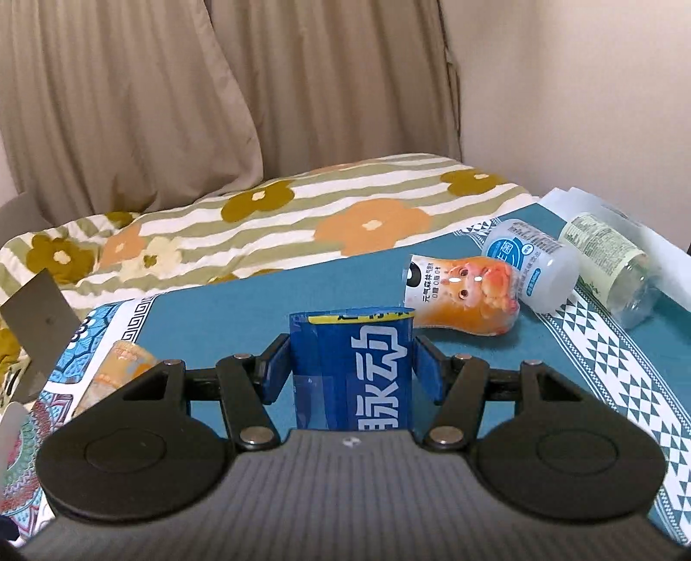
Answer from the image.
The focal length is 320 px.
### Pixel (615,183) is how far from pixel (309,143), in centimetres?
121.0 cm

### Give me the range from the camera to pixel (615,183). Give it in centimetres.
61.3 cm

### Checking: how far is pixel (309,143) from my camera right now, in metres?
1.373 m

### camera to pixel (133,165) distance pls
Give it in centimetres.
121.8 cm

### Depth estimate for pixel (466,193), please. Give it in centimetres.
87.1 cm

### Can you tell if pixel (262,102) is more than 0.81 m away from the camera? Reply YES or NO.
YES

